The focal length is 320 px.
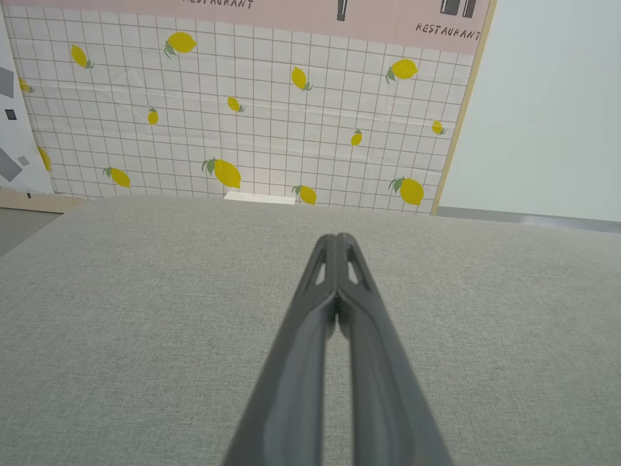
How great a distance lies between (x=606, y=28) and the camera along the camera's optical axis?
0.882 m

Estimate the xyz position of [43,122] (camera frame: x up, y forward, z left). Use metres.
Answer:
(0.328, 0.922, 0.789)

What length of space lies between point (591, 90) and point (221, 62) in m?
1.194

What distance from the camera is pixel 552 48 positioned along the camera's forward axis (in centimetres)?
91.8

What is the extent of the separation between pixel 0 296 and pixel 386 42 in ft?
2.936

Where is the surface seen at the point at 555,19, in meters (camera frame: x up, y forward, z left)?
(0.650, 0.875, -0.745)

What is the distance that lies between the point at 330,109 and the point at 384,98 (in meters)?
0.153

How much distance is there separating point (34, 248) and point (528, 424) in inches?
20.82

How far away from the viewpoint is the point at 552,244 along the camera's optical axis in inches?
18.12

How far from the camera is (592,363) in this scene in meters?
0.271

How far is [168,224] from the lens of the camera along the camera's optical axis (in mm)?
423

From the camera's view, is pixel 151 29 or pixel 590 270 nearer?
pixel 590 270

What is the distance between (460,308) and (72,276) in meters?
0.397

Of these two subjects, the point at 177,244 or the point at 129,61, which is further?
the point at 129,61

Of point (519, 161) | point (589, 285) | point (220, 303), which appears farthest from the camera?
point (519, 161)

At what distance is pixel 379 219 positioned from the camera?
19.12 inches

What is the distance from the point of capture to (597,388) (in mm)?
251

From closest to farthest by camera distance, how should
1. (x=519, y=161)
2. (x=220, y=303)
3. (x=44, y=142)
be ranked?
(x=220, y=303), (x=44, y=142), (x=519, y=161)

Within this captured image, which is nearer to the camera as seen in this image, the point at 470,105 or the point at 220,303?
the point at 220,303

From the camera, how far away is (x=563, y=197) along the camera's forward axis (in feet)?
3.889

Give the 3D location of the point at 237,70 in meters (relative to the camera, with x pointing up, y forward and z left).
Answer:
(0.440, 0.839, 0.197)

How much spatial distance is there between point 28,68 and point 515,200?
1.653m

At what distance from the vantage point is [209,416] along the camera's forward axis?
0.220 metres
